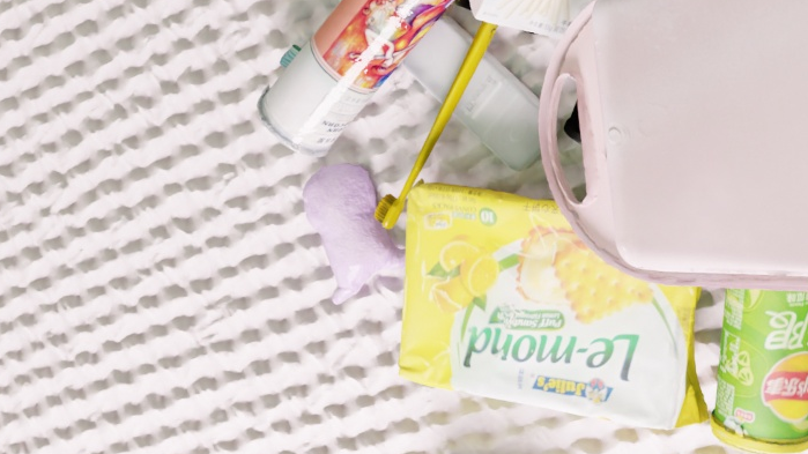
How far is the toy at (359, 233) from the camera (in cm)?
86.5
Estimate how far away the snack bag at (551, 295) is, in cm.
79.1
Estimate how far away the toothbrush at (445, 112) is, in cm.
82.2
